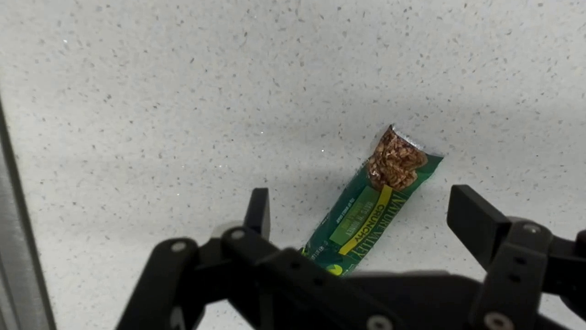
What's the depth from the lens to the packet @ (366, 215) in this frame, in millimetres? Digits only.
248
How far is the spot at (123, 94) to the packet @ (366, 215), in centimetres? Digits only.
19
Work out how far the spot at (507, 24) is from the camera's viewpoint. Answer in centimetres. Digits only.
22
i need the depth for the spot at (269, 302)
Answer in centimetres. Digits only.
9
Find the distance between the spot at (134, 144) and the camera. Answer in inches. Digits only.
10
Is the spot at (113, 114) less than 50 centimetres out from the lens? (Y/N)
Y
